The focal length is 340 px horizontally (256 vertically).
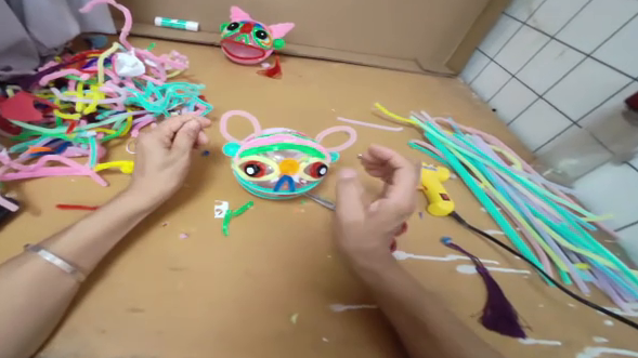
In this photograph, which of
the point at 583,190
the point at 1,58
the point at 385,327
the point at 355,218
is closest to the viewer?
the point at 355,218

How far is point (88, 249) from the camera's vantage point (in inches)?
10.20

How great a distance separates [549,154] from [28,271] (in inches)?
27.97

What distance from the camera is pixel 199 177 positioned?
40.1cm

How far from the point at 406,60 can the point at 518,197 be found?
1.717ft

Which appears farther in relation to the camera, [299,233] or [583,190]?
[583,190]

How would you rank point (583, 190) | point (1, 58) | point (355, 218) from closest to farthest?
point (355, 218)
point (1, 58)
point (583, 190)

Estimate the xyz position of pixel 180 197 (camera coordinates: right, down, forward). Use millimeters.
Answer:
(-160, 29, 372)

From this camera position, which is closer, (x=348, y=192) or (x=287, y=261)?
(x=348, y=192)

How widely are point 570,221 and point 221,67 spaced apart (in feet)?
2.025

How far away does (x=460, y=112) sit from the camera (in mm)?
706

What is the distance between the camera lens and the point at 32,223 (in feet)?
1.001

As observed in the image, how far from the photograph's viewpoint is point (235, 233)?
1.183ft

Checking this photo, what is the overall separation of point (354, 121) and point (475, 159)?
19.1 cm

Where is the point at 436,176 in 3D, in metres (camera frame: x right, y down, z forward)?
(0.152, -0.007, 0.497)

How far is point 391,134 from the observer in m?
0.591

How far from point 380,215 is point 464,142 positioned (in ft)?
1.150

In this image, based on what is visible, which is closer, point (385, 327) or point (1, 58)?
point (385, 327)

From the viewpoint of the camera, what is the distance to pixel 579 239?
466mm

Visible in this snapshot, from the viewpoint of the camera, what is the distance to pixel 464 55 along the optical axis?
2.793 feet

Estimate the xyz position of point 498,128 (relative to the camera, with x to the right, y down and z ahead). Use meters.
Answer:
(0.319, -0.126, 0.685)

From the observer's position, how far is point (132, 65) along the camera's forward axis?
39.8 cm

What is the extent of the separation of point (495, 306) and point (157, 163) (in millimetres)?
377
